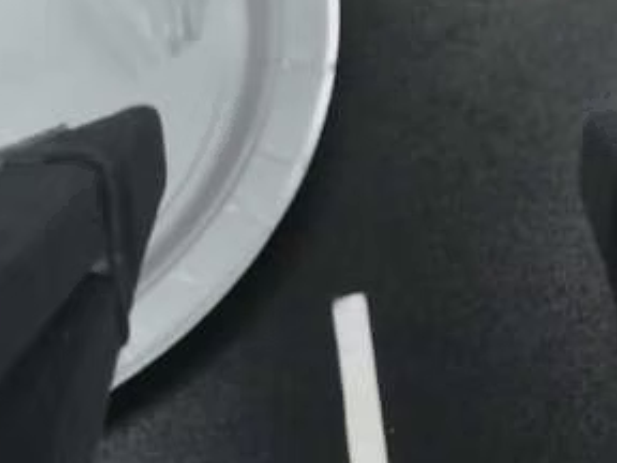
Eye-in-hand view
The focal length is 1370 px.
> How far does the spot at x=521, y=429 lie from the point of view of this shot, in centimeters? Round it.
35
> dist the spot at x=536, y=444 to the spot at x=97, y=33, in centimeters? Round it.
17
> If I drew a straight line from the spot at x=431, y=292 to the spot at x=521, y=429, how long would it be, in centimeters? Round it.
4
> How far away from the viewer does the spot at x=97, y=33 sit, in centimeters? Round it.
40
